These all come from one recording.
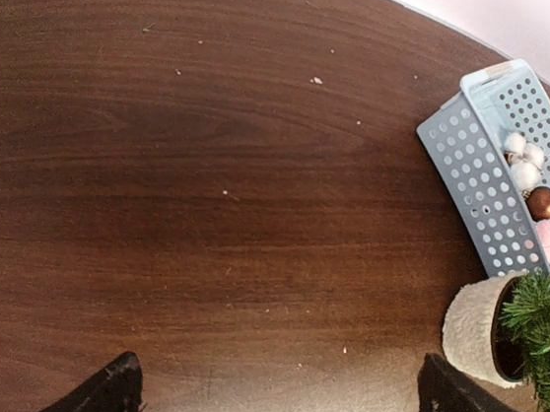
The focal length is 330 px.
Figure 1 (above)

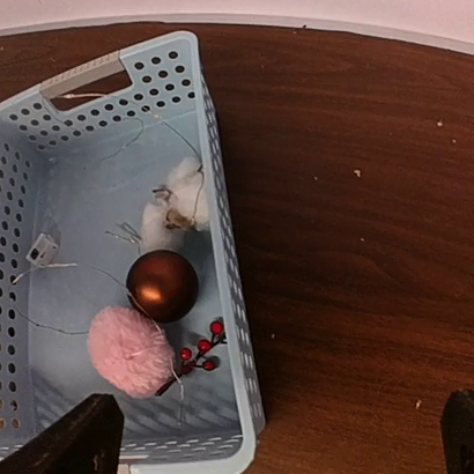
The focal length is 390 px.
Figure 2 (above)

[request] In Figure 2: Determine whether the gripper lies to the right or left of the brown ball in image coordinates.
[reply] right
